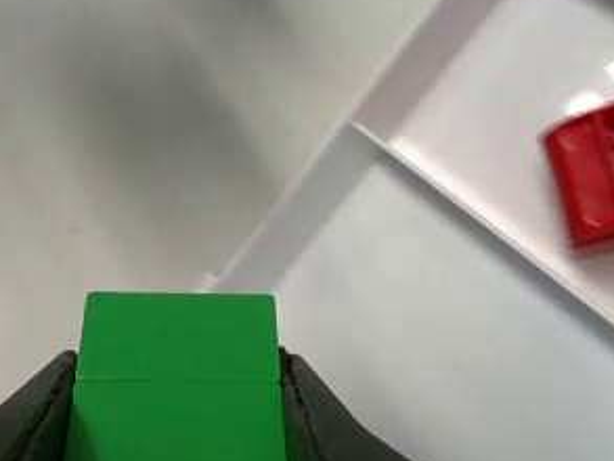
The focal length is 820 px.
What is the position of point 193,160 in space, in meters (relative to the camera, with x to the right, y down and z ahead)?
(-0.046, -0.028, 0.333)

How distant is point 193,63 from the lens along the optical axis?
34.1 cm

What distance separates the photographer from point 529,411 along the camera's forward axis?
0.260 meters

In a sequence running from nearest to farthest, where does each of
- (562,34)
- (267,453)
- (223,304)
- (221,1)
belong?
1. (267,453)
2. (223,304)
3. (562,34)
4. (221,1)

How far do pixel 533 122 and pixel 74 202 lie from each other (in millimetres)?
193

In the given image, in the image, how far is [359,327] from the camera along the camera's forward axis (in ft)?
0.945

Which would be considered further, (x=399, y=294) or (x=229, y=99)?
(x=229, y=99)

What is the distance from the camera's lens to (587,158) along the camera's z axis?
0.227m

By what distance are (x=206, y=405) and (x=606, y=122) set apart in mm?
150

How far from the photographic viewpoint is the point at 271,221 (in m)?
0.272

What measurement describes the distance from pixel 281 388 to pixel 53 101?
0.927 ft

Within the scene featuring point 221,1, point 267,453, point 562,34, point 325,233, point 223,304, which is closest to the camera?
point 267,453

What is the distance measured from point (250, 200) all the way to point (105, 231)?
2.77 inches

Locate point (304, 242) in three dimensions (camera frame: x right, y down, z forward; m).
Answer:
(-0.001, 0.004, 0.297)

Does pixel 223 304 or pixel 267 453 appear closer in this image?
pixel 267 453

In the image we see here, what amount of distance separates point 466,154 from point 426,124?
0.018 m

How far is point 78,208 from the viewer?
353 millimetres

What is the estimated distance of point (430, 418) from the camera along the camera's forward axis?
272mm

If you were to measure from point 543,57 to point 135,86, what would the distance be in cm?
16.7

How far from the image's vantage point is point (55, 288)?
0.352 m

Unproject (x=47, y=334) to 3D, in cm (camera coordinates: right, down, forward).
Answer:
(-11.4, 4.5, 35.0)

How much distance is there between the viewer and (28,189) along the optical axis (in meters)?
0.368

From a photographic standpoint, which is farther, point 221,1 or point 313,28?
point 221,1
